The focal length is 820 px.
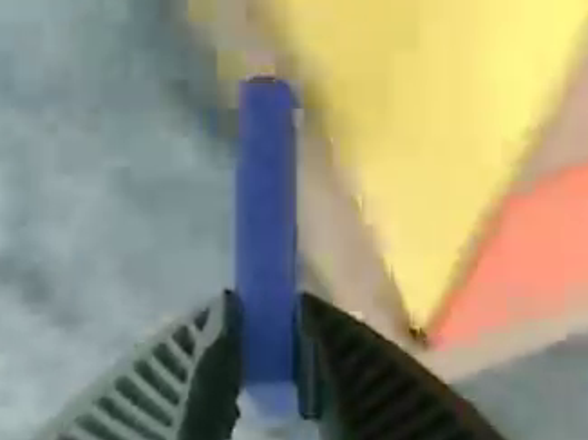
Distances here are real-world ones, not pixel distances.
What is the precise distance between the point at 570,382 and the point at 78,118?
0.375 feet

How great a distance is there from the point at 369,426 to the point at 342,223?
0.179 feet

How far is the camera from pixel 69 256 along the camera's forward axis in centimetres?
16.2

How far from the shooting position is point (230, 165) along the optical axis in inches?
5.92

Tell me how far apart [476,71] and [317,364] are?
5.5 cm

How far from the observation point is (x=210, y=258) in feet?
0.528

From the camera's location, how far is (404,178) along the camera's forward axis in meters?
0.143

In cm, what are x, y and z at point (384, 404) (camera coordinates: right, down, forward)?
(1.1, 2.3, 10.3)

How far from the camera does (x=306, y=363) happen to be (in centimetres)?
11.8

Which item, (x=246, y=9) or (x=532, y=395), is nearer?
(x=246, y=9)

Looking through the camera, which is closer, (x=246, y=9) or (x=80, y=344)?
(x=246, y=9)

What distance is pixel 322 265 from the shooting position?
0.153m

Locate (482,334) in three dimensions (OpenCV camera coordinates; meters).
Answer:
(0.037, 0.022, 0.160)

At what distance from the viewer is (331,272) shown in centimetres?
15.3

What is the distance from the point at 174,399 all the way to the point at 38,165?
0.066m

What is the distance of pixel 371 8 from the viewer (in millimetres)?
129

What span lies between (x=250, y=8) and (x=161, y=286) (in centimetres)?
6.2

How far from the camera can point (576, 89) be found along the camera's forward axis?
13.6 centimetres

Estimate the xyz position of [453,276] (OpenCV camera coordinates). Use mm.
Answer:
(30, 11, 154)

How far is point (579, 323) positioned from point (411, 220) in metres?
0.041
